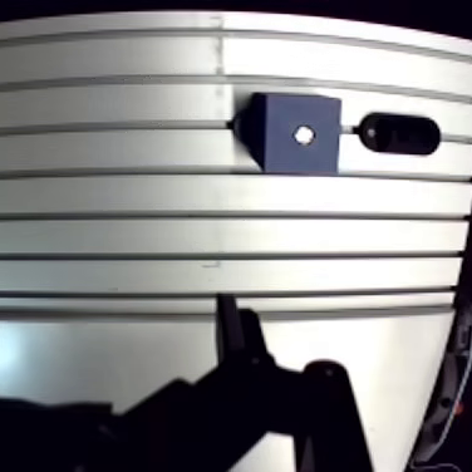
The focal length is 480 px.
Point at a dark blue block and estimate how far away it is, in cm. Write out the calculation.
Location: (278, 113)
Edge pixels: (286, 172), (289, 94)
Span in the image = sqrt((289 - 286)**2 + (172 - 94)**2) = 78 px
Actual span ~ 7.4 cm
Depth = focal length * actual span / span in the image = 480 * 7.4 / 78 = 45.5 cm
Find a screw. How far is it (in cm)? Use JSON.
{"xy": [304, 134], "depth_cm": 43.7}
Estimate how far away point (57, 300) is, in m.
0.572
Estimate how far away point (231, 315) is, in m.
0.148
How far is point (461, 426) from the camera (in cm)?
190.5
